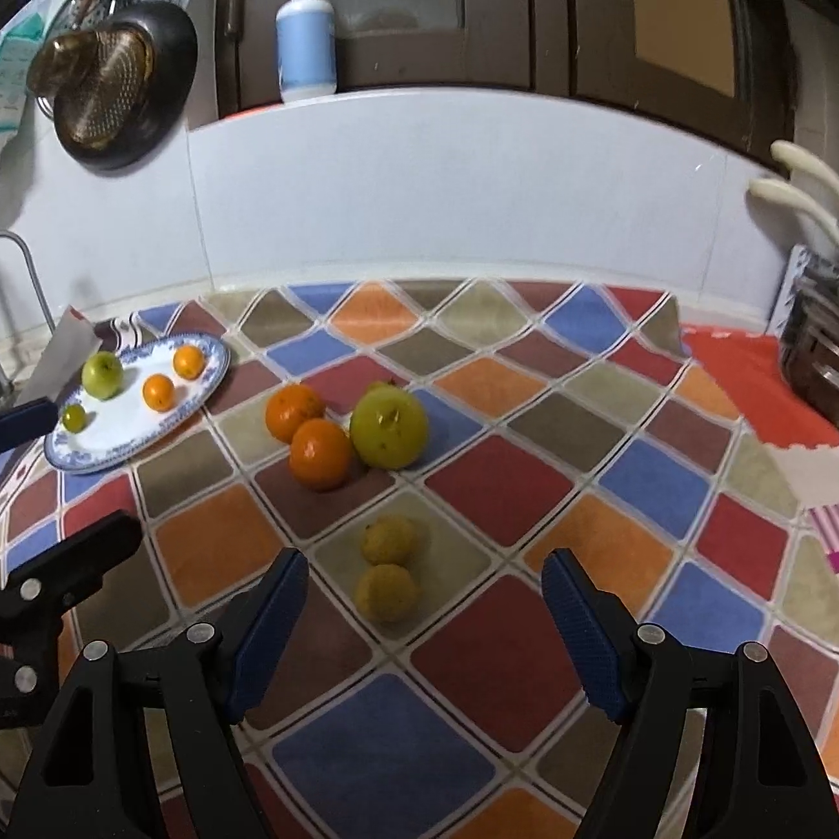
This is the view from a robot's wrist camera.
Reading the picture as a north-up map, is the smaller orange at (159, 392) further north than the small yellow fruit at (385, 592)? Format: JSON -> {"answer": "yes"}
If the camera pans right, does the smaller orange at (159, 392) leave the frame later or earlier than whatever is at the centre right now? Format: JSON -> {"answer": "earlier"}
A pointer held at the small yellow fruit at (385, 592) should indicate the smaller orange at (159, 392). Which way in the image does it aim horizontally, right or left? Format: JSON -> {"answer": "left"}
When painting this scene from back to front, would the small yellow fruit at (385, 592) be painted after the smaller orange at (159, 392)? Format: JSON -> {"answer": "yes"}
